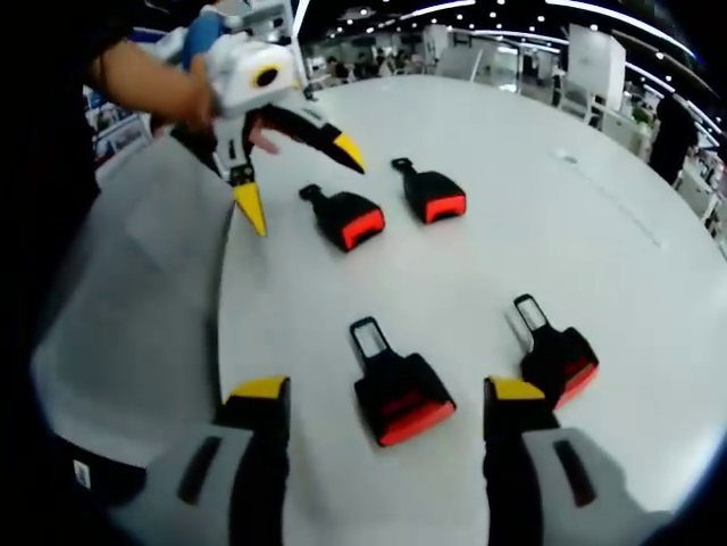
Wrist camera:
Comparing point column 539, row 306 and point column 274, row 239, the smaller distance from the camera belongs to point column 539, row 306.
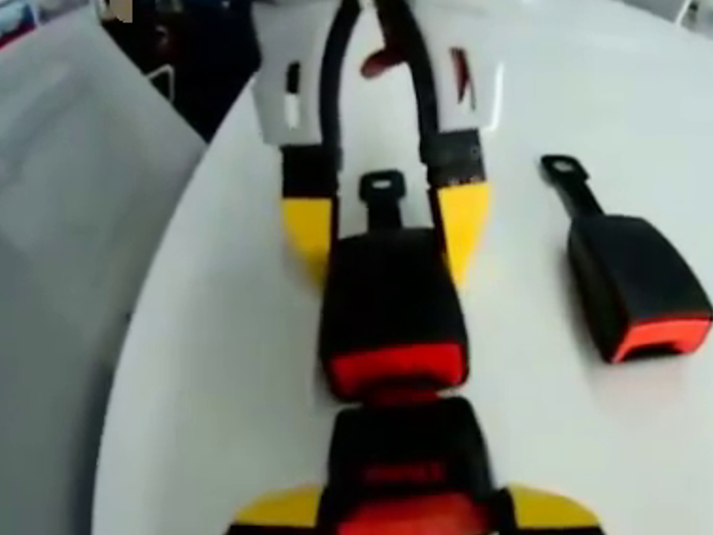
Comparing point column 203, row 276 and point column 659, row 380, the smaller distance from the camera belongs to point column 659, row 380.
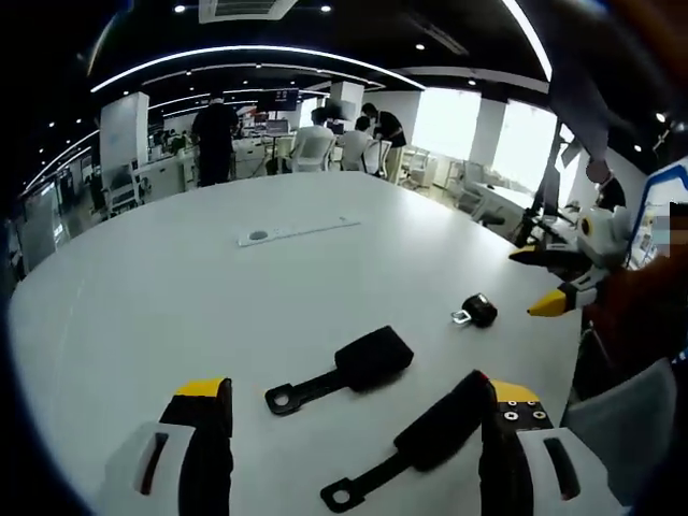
Comparing point column 315, row 354 and point column 344, row 212, the smaller distance from the camera belongs to point column 315, row 354.
